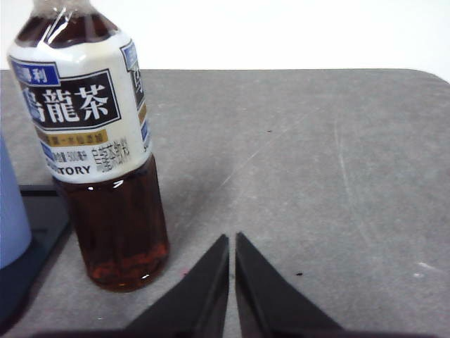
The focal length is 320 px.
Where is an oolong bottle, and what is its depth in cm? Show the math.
Pixel: (95, 141)
Edges: (45, 159), (146, 121)
Span in the image = √((146 − 45)² + (159 − 121)²) = 108 px
Real span ≈ 6.0 cm
Distance from the camera = focal length × real span ÷ span in the image = 320 × 6.0 ÷ 108 = 17.8 cm
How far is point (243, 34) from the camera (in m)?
0.641
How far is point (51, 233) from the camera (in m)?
0.273
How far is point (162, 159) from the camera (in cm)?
38.1
